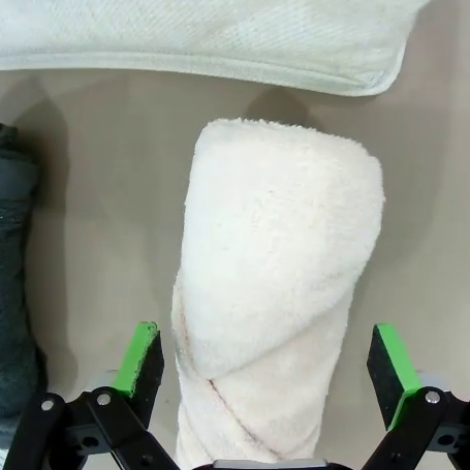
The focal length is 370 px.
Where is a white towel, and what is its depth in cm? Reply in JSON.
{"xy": [284, 200], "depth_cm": 11.3}
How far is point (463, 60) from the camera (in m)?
0.16
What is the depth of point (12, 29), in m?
0.10
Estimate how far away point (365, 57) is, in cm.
11.5
